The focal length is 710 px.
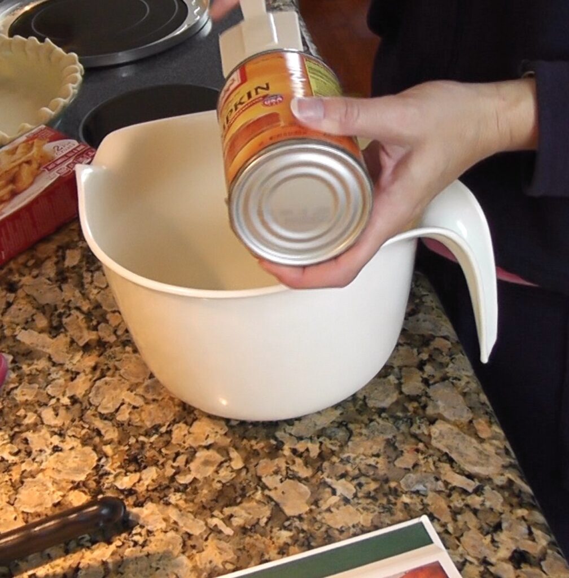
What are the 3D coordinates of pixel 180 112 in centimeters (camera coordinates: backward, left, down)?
(-103, 15, -26)

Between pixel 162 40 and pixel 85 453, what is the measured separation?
768 mm

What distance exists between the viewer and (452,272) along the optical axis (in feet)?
2.73

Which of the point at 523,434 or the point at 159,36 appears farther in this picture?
the point at 159,36

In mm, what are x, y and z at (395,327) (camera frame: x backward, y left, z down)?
(-638, -100, 34)

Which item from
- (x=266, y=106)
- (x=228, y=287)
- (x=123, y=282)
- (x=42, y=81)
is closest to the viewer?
(x=266, y=106)

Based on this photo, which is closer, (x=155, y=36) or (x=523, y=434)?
(x=523, y=434)

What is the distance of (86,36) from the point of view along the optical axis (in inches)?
47.8

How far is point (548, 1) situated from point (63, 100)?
0.64 m

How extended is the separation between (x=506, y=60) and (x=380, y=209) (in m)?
0.26

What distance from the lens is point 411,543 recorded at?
56cm

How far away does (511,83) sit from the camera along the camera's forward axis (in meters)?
0.56

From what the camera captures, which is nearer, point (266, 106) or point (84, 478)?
point (266, 106)

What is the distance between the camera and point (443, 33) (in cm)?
72

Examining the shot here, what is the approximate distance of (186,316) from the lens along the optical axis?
53 cm

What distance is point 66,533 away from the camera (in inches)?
22.0

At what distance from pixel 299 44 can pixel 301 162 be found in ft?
0.49

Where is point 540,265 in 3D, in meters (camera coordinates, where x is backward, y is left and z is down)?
(-0.69, -0.25, -0.02)

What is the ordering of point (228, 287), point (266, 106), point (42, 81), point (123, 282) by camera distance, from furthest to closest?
1. point (42, 81)
2. point (228, 287)
3. point (123, 282)
4. point (266, 106)

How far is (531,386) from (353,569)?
379 mm

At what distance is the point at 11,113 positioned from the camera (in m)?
1.08

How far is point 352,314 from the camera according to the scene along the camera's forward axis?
0.56 meters

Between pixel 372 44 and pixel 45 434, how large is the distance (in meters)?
2.68
